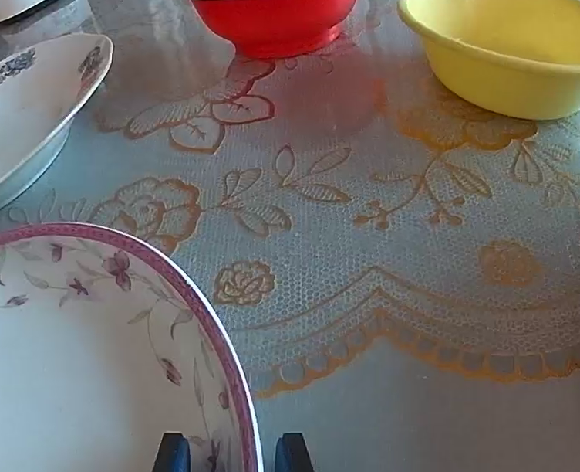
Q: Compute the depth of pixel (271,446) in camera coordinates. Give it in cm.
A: 12.6 centimeters
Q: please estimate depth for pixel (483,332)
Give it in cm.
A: 14.0 centimeters
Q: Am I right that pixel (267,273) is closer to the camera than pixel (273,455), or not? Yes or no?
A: no
